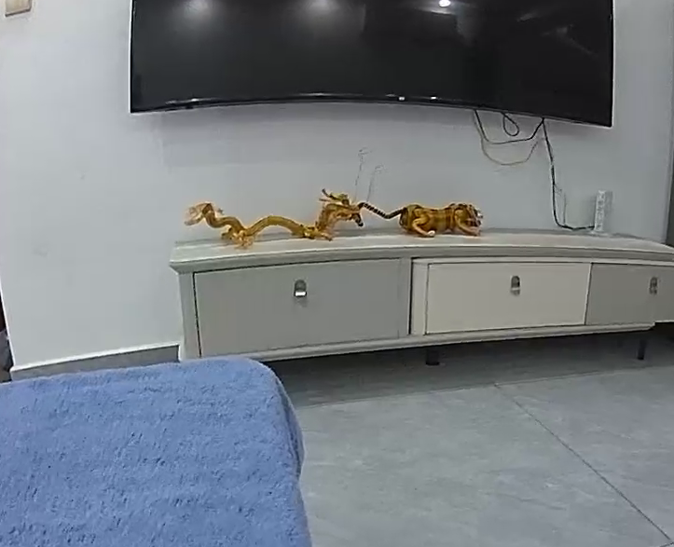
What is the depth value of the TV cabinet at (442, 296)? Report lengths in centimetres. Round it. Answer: roughly 163cm
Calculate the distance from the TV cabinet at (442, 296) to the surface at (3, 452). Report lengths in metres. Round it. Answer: roughly 1.38m
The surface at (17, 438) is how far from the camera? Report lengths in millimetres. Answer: roughly 390mm
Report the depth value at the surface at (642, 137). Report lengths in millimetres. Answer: roughly 1994mm
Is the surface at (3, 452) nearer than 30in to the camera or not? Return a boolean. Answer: true
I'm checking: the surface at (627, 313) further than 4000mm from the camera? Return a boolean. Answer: false
